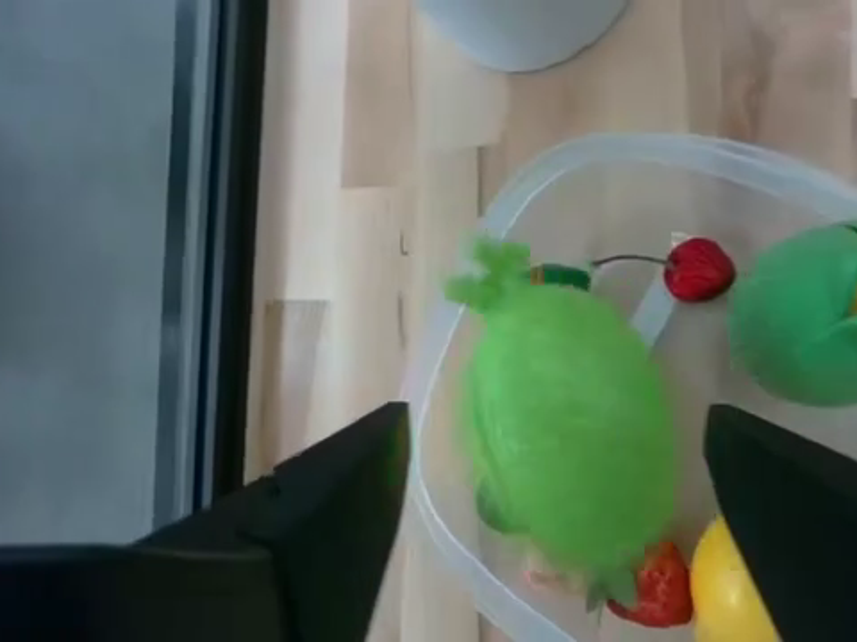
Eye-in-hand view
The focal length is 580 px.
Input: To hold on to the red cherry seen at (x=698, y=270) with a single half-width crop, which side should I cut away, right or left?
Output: left
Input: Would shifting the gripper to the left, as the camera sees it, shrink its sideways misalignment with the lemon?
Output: no
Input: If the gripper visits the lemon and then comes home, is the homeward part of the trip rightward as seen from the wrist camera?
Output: no
